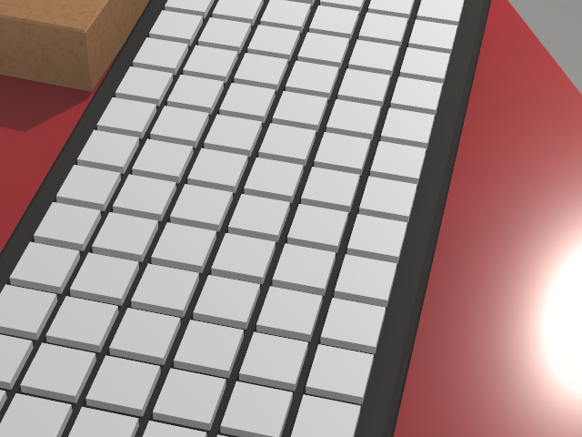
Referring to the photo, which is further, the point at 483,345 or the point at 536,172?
the point at 536,172

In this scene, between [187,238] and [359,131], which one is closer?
[187,238]

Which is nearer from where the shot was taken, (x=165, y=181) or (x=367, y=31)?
(x=165, y=181)

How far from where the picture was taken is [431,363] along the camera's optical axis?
0.382m

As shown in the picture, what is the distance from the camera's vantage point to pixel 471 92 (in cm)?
48.3

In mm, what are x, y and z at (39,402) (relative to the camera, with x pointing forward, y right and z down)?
(344, -68, 50)

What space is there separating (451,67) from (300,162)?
8.0 cm

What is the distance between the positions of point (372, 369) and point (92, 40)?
178mm

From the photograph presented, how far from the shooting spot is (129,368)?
0.354 metres

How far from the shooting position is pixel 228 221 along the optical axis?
0.404 meters

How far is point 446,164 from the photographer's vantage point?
1.401 feet

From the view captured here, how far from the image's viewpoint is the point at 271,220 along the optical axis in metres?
0.400

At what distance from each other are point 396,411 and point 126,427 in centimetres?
7.4

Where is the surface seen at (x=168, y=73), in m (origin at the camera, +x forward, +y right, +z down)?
(0.457, -0.044, -0.052)

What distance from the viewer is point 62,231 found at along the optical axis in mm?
395

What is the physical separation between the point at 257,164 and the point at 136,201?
43 millimetres

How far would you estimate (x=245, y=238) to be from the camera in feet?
1.293
